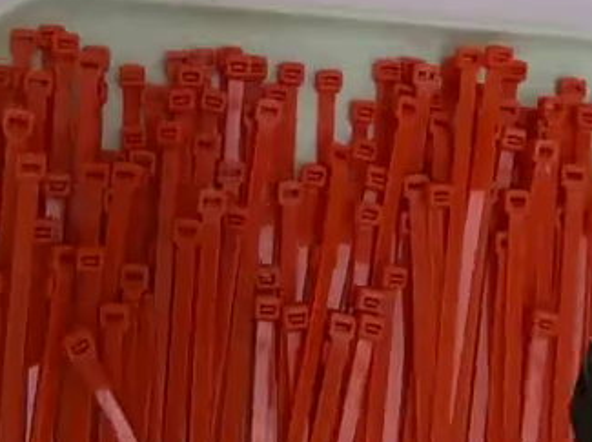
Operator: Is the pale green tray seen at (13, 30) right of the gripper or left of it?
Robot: Left
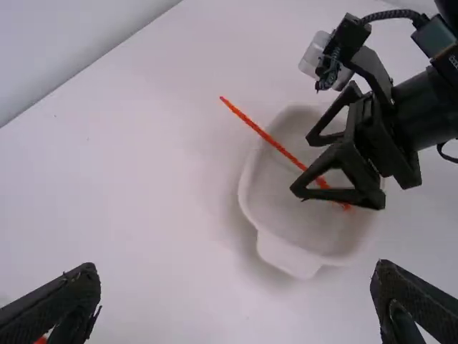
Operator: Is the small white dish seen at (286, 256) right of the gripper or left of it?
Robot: Right
